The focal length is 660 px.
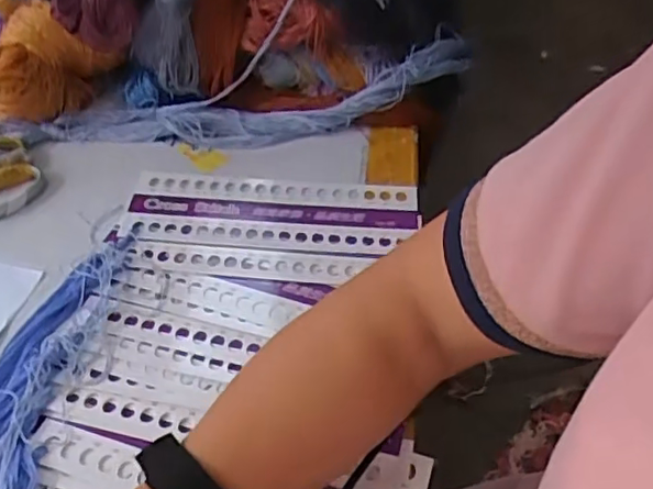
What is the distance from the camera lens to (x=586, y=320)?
268 mm

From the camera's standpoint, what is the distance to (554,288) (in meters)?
0.266

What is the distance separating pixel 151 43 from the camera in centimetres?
63.7

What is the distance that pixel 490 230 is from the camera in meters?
0.283

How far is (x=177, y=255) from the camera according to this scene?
51.9 cm

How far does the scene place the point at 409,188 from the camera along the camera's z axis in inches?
22.95

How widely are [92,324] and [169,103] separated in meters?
0.280

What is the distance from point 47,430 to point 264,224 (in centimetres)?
23.5

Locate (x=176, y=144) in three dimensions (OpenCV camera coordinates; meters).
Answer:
(-0.144, -0.095, 0.629)

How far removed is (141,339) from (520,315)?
28.0cm

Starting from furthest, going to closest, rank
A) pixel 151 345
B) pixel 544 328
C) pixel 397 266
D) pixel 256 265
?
pixel 256 265 → pixel 151 345 → pixel 397 266 → pixel 544 328

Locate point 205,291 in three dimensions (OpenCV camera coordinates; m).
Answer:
(-0.093, 0.036, 0.493)

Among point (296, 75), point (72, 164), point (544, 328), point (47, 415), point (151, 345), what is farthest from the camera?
point (296, 75)

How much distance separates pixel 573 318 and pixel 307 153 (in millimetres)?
399

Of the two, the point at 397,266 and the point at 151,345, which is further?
the point at 151,345

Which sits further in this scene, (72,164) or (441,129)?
(441,129)

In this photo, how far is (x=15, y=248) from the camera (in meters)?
0.523

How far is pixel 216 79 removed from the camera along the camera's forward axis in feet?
2.159

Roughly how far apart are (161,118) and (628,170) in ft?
1.635

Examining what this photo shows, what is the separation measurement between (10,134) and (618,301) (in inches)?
22.13

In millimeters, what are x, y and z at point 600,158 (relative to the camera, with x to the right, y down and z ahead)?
(99, -30, 249)

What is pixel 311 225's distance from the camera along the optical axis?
54.7 centimetres

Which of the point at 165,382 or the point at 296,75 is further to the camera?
the point at 296,75
